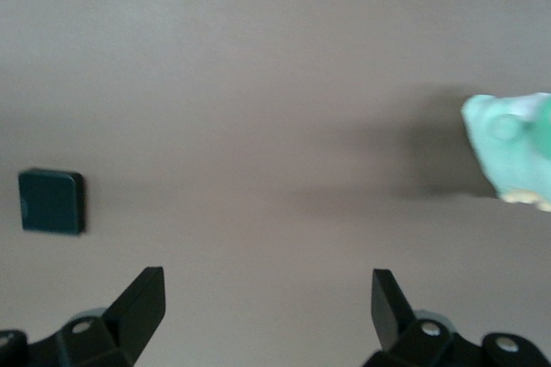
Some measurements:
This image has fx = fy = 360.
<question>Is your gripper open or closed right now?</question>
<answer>Open</answer>
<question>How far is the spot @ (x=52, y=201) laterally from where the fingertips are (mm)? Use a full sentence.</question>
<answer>The sideways correction needed to align the end effector with the spot @ (x=52, y=201) is 293 mm to the left.</answer>
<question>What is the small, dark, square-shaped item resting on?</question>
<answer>The plain flat surface</answer>
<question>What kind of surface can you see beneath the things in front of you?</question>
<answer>A plain, greyish-beige surface</answer>
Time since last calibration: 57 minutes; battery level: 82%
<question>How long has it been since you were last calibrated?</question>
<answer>57 minutes</answer>
